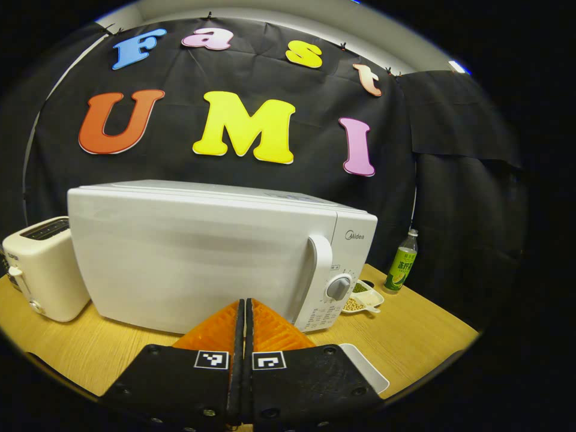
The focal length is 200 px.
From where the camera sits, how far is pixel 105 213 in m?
0.13

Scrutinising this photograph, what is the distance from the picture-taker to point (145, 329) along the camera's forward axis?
179 millimetres

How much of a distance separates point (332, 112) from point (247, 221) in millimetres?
746

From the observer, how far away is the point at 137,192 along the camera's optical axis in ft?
0.47

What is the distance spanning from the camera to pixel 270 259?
0.20 metres

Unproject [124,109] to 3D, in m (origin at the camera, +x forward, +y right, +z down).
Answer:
(0.363, -0.512, -0.421)

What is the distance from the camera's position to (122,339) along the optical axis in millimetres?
136

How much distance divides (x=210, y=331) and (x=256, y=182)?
1.845ft

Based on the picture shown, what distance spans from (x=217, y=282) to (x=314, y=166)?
1.945 ft

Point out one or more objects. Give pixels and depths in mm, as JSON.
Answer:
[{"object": "microwave", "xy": [203, 251], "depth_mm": 173}]

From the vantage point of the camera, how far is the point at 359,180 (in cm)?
75.1

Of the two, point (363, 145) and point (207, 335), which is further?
point (363, 145)

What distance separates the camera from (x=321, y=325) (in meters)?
0.27

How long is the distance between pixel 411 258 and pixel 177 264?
51.1 centimetres

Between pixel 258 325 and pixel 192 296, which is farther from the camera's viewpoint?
pixel 192 296

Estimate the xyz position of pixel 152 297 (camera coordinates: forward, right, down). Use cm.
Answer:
(16.7, -15.5, 11.2)

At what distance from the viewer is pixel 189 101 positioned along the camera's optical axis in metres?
0.47

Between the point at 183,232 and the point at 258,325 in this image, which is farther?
the point at 183,232
